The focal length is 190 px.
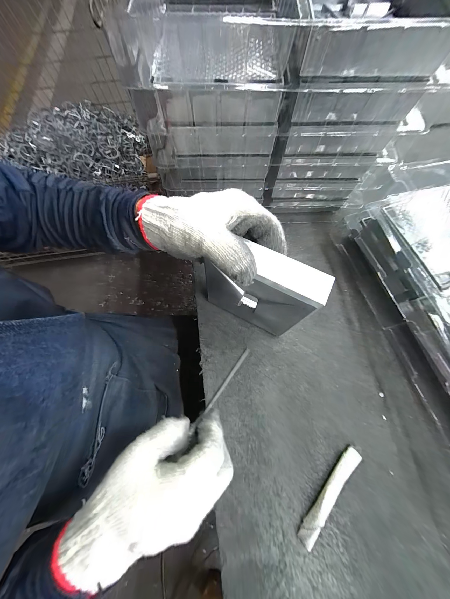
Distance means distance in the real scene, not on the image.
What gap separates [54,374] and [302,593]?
362 millimetres

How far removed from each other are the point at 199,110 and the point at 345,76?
0.523 feet

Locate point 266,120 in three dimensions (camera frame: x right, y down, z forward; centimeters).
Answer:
(4.9, -21.6, 23.1)

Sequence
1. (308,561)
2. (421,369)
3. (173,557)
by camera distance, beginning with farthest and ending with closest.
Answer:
(173,557) → (421,369) → (308,561)

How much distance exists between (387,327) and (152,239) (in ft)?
1.20

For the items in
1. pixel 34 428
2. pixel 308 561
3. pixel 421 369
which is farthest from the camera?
pixel 421 369

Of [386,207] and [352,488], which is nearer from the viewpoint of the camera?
[352,488]

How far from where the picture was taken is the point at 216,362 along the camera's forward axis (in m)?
0.29

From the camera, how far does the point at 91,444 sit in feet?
0.84

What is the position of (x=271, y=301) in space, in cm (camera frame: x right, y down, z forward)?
(5.3, 0.2, 21.8)

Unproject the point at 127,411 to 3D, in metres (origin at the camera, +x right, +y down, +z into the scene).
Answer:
(-0.149, 0.171, 0.292)

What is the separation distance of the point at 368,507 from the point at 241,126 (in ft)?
1.63

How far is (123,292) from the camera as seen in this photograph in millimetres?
1174

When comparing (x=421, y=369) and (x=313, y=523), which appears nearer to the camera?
(x=313, y=523)

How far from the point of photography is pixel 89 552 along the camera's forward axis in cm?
15.6

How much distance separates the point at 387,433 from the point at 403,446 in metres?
0.02

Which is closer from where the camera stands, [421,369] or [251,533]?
[251,533]

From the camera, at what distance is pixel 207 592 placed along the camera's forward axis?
0.80 m

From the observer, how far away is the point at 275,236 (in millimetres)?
200

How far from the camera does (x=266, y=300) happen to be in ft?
0.73

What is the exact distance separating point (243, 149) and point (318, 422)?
15.31 inches

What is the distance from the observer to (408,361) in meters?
0.29

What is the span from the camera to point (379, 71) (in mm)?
189
